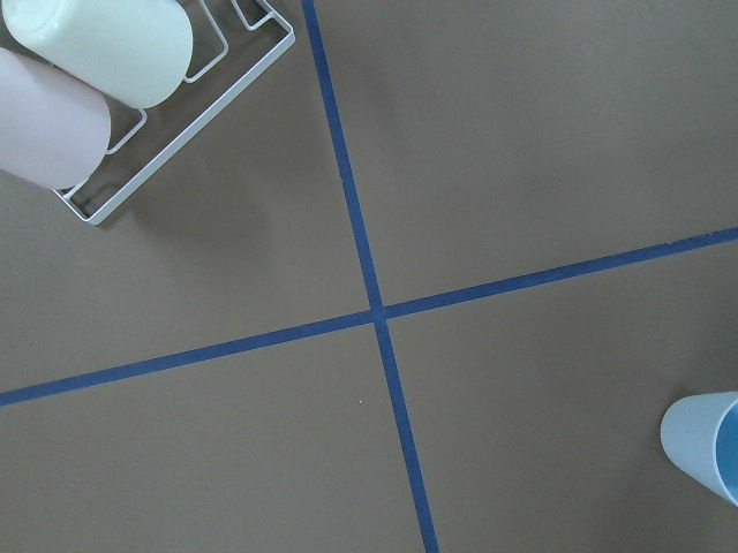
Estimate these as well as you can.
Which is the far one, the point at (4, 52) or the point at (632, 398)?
The point at (632, 398).
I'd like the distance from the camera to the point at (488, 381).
16.1 inches.
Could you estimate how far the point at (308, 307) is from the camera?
16.5 inches.
